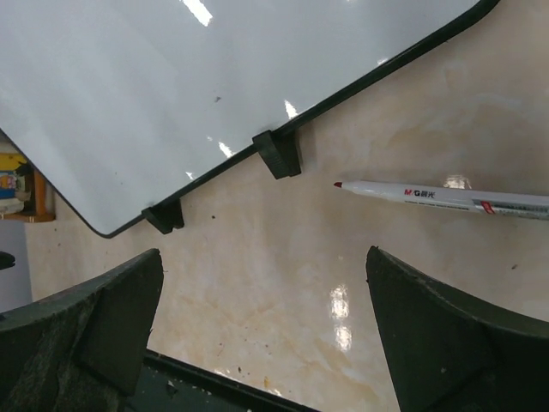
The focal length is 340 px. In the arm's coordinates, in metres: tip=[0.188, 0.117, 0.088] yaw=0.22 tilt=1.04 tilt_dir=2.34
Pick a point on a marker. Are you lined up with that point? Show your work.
Marker: pixel (528, 206)
Going straight down, the gripper lands at: (351, 237)
Offset right in the image ~ 0.089 m
Offset up in the image ~ 0.022 m
Image right, in the arm's axes = (cos(yaw), sin(yaw)) = (cos(0.22), sin(0.22)) = (0.976, 0.218)
Image up, in the arm's axes = (-sin(yaw), cos(yaw)) = (-0.218, 0.976)
Move = offset right * image right + offset up * image up = 0.089 * (0.976, 0.218) + 0.022 * (-0.218, 0.976) = (0.082, 0.041) m
Target = tip + move = (0.188, 0.117) + (0.082, 0.041) = (0.270, 0.158) m
Distance to move = sqrt(0.082**2 + 0.041**2) = 0.092 m
Lined up (within 0.02 m)? 0.092 >= 0.02, so no
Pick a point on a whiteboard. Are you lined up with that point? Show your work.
Whiteboard: pixel (130, 96)
Going straight down, the gripper lands at: (351, 237)
Offset right in the image ~ -0.136 m
Offset up in the image ~ 0.095 m
Image right, in the arm's axes = (cos(yaw), sin(yaw)) = (cos(0.22), sin(0.22)) = (0.976, 0.218)
Image up, in the arm's axes = (-sin(yaw), cos(yaw)) = (-0.218, 0.976)
Move = offset right * image right + offset up * image up = -0.136 * (0.976, 0.218) + 0.095 * (-0.218, 0.976) = (-0.153, 0.063) m
Target = tip + move = (0.188, 0.117) + (-0.153, 0.063) = (0.035, 0.180) m
Distance to move = sqrt((-0.153)**2 + 0.063**2) = 0.165 m
Lined up (within 0.02 m)? 0.165 >= 0.02, so no
